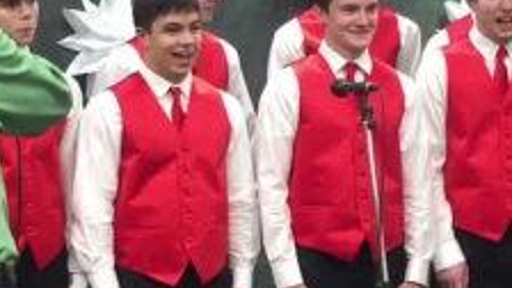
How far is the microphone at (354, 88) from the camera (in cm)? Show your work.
Opposite edges: (331, 87), (378, 90)
Physical size across the line of sight ≈ 9.3 cm
Size in the image = √((378 − 331)² + (90 − 87)²) = 47 px
Focal length ≈ 1870 px
Distance from the camera = focal length × physical size ÷ size in the image = 1870 × 9.3 ÷ 47 = 370.0 cm
